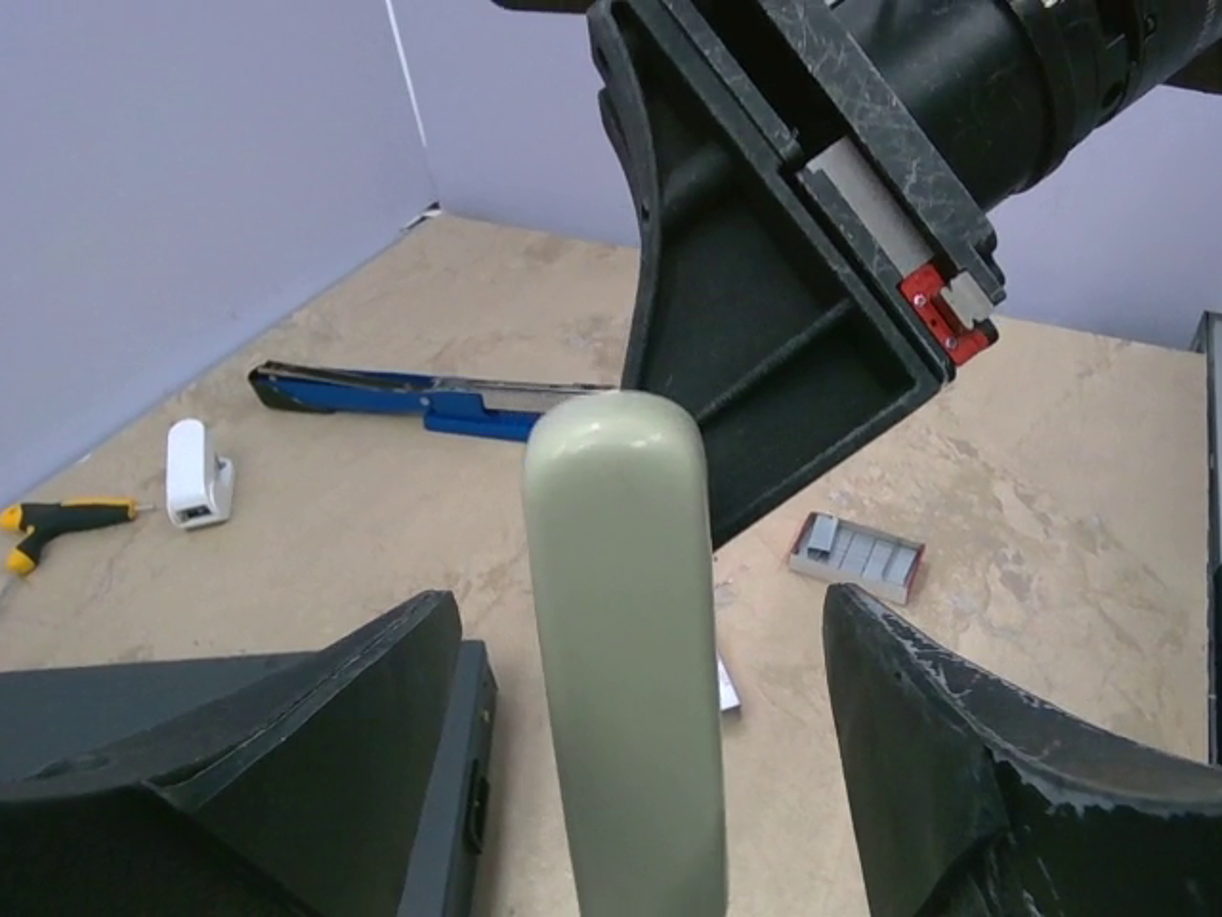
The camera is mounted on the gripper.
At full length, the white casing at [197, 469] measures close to 6.6 centimeters.
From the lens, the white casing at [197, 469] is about 50.0 centimeters away.
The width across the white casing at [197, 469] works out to 4.0 centimeters.
